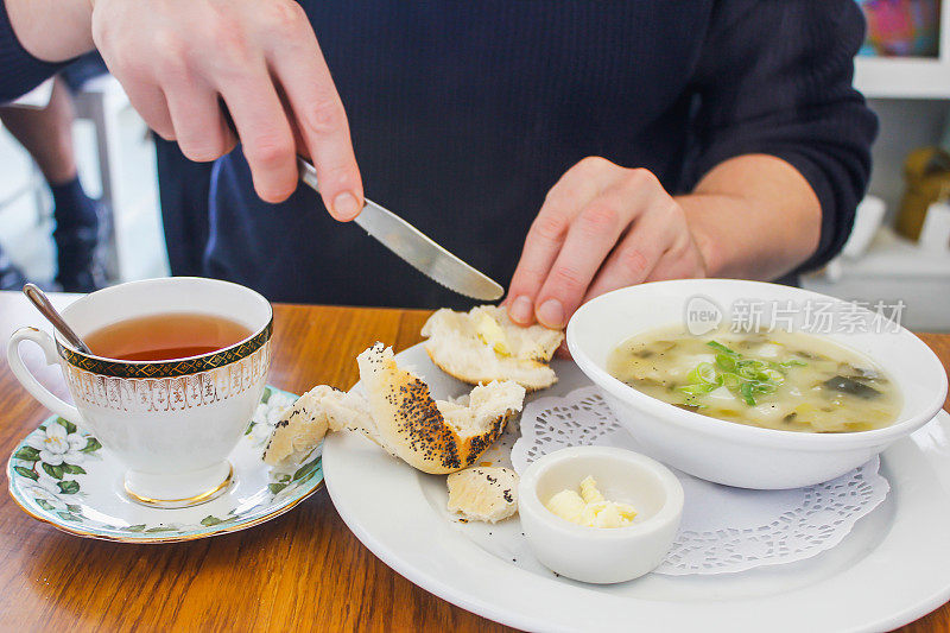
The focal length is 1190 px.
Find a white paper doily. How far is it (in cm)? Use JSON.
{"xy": [715, 505], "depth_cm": 50.0}
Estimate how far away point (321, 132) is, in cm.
53.9
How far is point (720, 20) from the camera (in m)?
0.824
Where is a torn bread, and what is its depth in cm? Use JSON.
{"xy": [397, 417], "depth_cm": 49.0}
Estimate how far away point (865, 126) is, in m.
0.846
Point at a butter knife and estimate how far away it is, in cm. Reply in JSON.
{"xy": [416, 247], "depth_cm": 58.4}
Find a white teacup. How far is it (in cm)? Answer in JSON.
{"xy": [162, 393], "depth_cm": 46.5}
